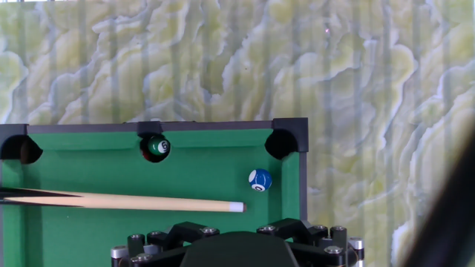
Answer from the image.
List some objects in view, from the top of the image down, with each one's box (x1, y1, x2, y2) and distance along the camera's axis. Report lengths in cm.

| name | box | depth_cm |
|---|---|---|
| green billiard ball | [148, 136, 170, 156] | 39.3 |
| blue striped billiard ball | [249, 169, 272, 191] | 36.9 |
| wooden cue stick | [0, 188, 246, 212] | 35.6 |

